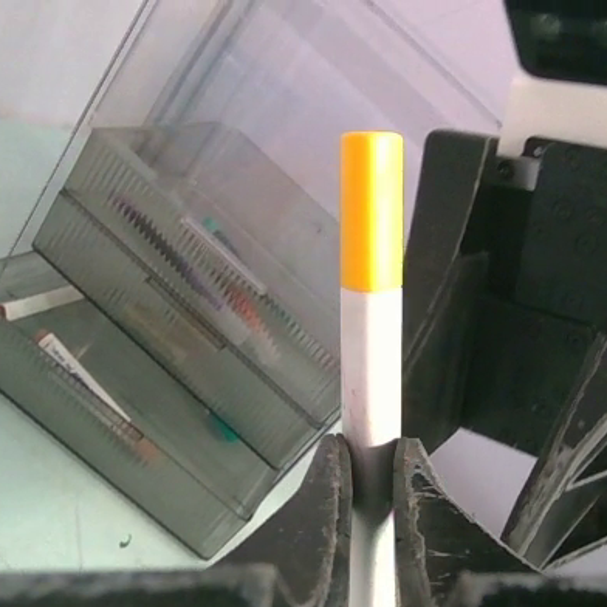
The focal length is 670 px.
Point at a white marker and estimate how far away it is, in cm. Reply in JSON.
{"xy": [369, 147], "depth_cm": 12.4}
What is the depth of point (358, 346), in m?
0.134
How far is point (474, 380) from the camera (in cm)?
22.6
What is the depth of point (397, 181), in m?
0.128
